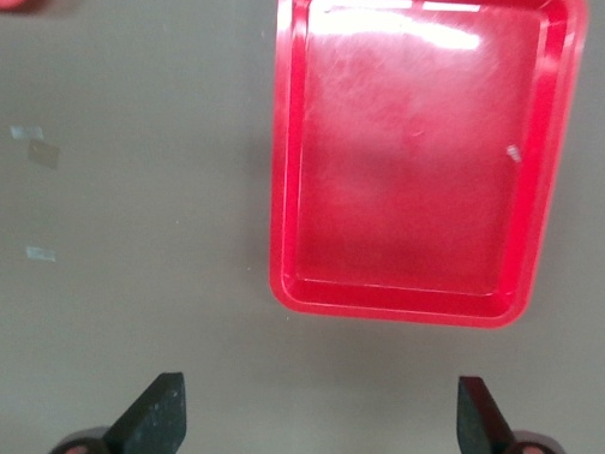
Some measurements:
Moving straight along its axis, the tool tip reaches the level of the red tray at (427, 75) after 12 inches.
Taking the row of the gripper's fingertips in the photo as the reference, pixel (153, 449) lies below it.
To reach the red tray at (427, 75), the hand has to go right.
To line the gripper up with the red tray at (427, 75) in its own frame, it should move 3 inches right and 6 inches up.
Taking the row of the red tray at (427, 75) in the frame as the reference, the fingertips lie below it.
